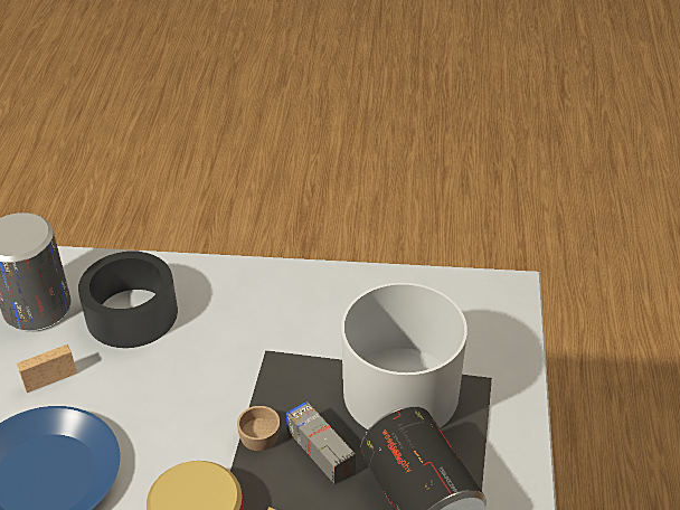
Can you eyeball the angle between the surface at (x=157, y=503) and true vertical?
89°

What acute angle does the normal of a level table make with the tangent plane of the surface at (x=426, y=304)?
1°

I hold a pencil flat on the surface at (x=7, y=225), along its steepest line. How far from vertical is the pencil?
90°

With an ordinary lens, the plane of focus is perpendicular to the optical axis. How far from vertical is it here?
43°

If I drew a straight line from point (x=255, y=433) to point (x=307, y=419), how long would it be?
56 millimetres

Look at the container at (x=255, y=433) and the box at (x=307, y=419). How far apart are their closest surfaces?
7 millimetres

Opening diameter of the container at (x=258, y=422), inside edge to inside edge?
37 millimetres

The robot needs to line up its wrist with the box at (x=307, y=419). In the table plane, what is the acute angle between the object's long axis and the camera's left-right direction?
54°

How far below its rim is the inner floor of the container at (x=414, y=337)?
92 millimetres

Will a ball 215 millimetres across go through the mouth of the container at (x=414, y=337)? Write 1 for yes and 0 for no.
0

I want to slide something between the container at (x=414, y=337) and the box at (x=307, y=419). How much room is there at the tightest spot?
36 millimetres

